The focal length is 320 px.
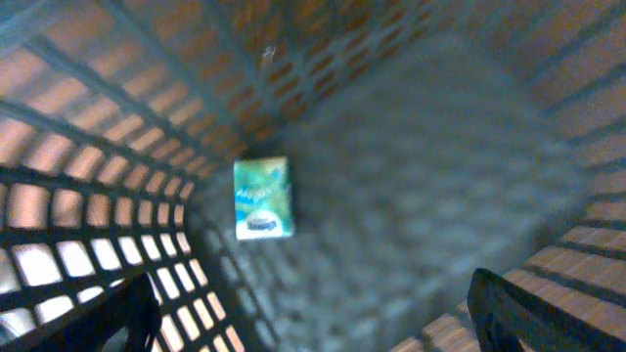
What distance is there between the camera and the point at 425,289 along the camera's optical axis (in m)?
0.292

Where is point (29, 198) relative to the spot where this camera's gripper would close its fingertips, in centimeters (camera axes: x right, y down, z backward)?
(-15.7, -2.2, -7.9)

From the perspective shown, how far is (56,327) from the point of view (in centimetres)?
6.4

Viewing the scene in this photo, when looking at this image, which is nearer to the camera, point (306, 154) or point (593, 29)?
point (593, 29)

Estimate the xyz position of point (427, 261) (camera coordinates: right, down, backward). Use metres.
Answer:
(0.106, 0.080, -0.297)

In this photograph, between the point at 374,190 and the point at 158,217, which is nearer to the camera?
the point at 158,217

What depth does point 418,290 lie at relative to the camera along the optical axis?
0.293 meters

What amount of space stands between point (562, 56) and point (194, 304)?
35.8 cm

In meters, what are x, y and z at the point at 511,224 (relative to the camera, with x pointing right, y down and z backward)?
(0.185, 0.045, -0.296)

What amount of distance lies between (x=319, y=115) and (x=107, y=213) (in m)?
0.205

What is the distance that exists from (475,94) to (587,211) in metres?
0.148

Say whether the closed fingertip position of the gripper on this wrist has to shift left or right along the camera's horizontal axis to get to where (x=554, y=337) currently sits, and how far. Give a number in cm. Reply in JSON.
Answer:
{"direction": "right", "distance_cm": 4.8}

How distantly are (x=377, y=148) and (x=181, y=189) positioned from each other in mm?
194

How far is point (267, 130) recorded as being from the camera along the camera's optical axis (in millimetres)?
313

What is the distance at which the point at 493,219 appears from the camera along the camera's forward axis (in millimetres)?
299

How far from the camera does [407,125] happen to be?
32.0cm

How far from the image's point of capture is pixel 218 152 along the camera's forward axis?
0.955ft

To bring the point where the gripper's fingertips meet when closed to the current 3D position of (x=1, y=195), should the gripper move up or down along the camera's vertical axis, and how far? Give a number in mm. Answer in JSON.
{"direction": "up", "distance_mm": 25}

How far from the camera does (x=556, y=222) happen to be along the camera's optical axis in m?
0.292

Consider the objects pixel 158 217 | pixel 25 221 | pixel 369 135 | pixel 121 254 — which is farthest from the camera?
pixel 369 135

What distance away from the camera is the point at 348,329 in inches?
11.50

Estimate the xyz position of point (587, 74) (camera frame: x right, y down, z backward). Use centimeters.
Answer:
(21.1, -7.9, -24.2)

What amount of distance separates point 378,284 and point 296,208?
105mm

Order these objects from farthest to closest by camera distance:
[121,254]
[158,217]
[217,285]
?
1. [217,285]
2. [158,217]
3. [121,254]

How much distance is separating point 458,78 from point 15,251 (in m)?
0.367

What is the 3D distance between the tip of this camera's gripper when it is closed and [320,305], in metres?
0.221

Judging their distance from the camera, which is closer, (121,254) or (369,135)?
(121,254)
